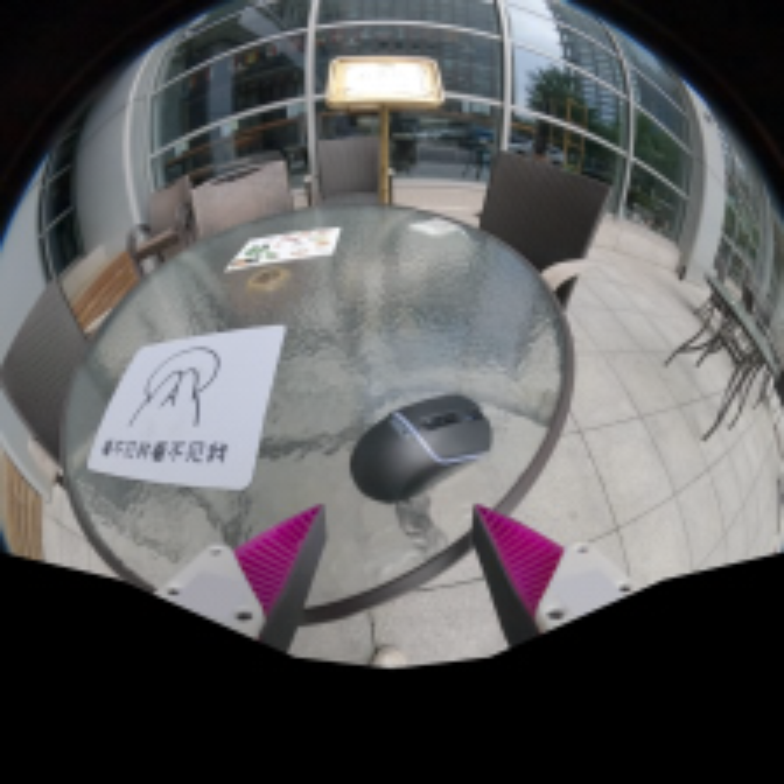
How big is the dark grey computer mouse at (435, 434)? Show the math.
True size: about 11.0 cm
Endpoints: (358, 481), (478, 409)
Size in pixels = sqrt((478 - 358)^2 + (481 - 409)^2) = 140 px
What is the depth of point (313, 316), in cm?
37.1
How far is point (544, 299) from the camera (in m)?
0.40
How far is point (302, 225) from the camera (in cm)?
62.2
